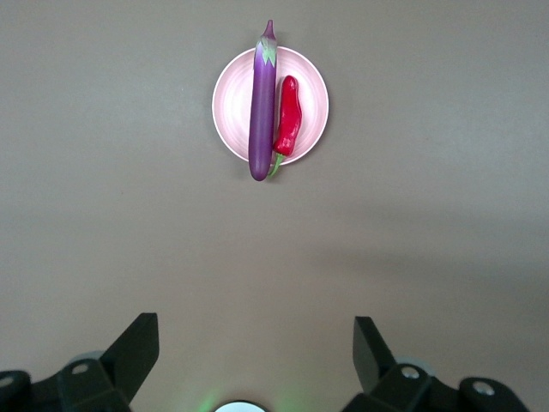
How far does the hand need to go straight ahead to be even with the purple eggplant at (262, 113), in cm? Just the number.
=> 38.7
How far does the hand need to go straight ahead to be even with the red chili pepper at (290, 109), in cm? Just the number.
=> 40.4
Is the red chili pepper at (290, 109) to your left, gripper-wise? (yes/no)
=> No.
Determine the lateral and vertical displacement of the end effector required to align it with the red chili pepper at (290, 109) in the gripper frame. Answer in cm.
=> 3.1 to the right; 19.3 up
